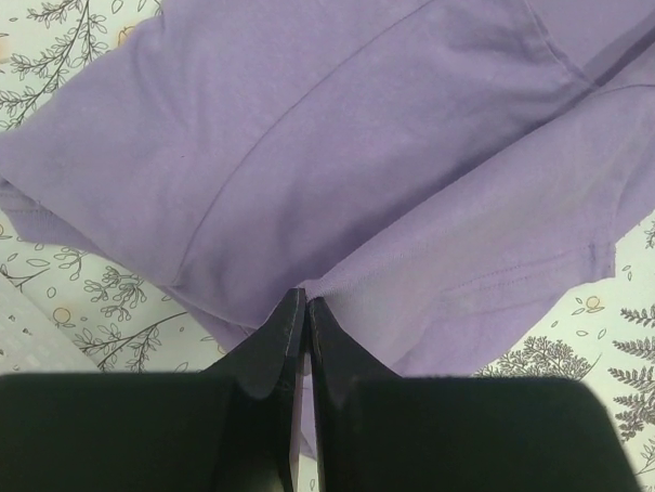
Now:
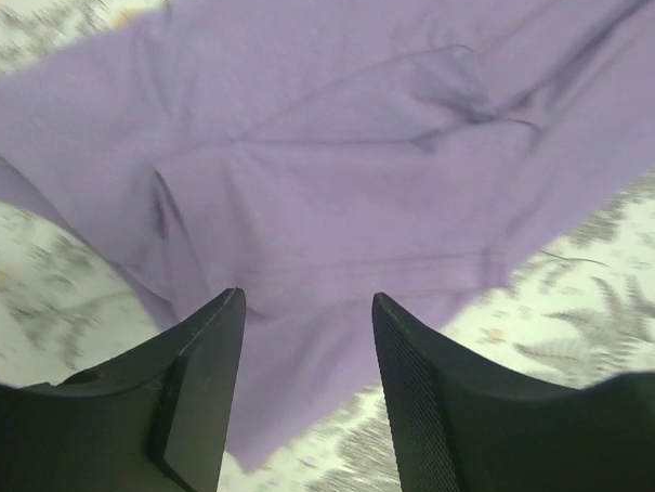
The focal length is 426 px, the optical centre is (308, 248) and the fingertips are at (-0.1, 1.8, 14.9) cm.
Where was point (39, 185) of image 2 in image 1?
[75, 224]
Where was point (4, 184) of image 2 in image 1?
[47, 227]
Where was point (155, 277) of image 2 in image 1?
[203, 295]
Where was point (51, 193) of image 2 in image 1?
[87, 228]
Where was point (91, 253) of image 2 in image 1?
[140, 279]
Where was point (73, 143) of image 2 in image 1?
[97, 175]
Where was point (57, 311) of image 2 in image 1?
[120, 339]
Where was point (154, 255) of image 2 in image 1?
[197, 273]
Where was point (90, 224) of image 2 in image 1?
[129, 252]
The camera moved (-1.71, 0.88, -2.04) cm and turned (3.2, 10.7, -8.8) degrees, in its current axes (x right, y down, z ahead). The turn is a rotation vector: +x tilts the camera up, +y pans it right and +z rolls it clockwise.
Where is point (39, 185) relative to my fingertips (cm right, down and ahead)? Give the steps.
Match in image 1: (75, 224)
Lens distortion: small
Without the rotation = (75, 224) rotated by (-3.2, -10.7, 8.8) degrees = (-34, 200)
Shift in x = -34 − 39 = -73 px
Pixels from centre = -34 − 308 = -342 px
Depth = (focal length × move right − pixels from centre × move ahead) ÷ shift = (426 × (-1.71) − (-342) × (-2.04)) ÷ (-73) = (-728.46 − 697.68) ÷ (-73) = -1426.14 ÷ (-73) = 19.5 cm
Right of the camera ≈ -12.5 cm
Down from the camera ≈ -2.9 cm
From the fingertips = (right, down, depth) − fingertips = (-12.5, -2.9, 19.5) − (-0.1, 1.8, 14.9) = (-12.4, -4.7, 4.6) cm
Would closing now pinch that exact spot? no
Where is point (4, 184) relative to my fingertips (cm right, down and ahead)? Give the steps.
Match in image 1: (47, 227)
Lens distortion: small
Without the rotation = (47, 227) rotated by (-3.2, -10.7, 8.8) degrees = (-71, 197)
Shift in x = -71 − 4 = -75 px
Pixels from centre = -71 − 308 = -379 px
Depth = (focal length × move right − pixels from centre × move ahead) ÷ shift = (426 × (-1.71) − (-379) × (-2.04)) ÷ (-75) = (-728.46 − 773.16) ÷ (-75) = -1501.62 ÷ (-75) = 20.0 cm
Right of the camera ≈ -14.5 cm
Down from the camera ≈ -3.1 cm
From the fingertips = (right, down, depth) − fingertips = (-14.5, -3.1, 20.0) − (-0.1, 1.8, 14.9) = (-14.4, -4.9, 5.1) cm
Would closing now pinch that exact spot? no
